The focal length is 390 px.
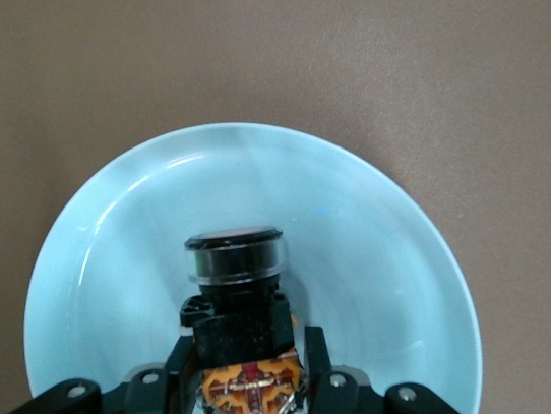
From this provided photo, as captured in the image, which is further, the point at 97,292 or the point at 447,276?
the point at 97,292

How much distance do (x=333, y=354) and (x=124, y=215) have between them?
10.5cm

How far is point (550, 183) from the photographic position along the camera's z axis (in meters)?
0.150

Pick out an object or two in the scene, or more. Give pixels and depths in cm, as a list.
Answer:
- plate (108, 265): 17.1 cm
- switch (235, 306): 13.2 cm

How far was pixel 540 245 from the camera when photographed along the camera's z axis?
0.498 feet

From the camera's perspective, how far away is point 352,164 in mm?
147

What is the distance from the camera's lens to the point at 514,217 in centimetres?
15.3

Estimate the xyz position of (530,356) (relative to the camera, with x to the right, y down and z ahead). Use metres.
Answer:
(0.103, 0.060, 0.155)

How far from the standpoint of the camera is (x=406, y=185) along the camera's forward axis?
0.520 feet

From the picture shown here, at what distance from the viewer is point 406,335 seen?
0.154 meters

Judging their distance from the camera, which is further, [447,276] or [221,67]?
[221,67]

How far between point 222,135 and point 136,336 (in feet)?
0.313

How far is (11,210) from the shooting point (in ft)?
0.614

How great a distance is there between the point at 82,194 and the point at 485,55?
0.169 meters

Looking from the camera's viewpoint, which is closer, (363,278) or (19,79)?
(363,278)

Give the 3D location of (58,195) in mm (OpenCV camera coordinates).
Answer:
(-100, -5, 183)

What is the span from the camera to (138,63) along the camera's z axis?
0.565 feet

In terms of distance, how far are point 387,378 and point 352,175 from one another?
0.272 ft
